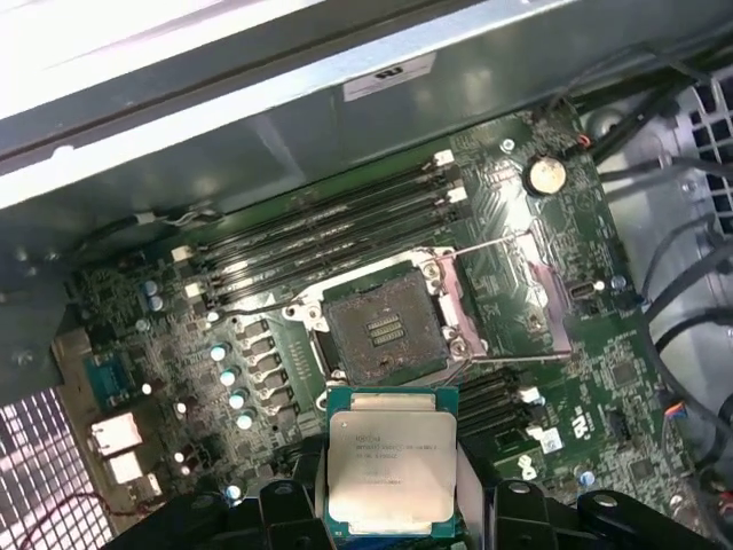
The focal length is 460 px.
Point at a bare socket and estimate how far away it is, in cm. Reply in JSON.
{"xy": [384, 332], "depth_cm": 25.7}
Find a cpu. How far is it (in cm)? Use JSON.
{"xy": [389, 464], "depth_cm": 15.2}
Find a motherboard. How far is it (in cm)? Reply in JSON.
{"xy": [619, 367], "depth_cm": 26.2}
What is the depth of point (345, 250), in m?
0.254
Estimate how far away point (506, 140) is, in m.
0.253
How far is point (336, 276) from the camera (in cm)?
25.6
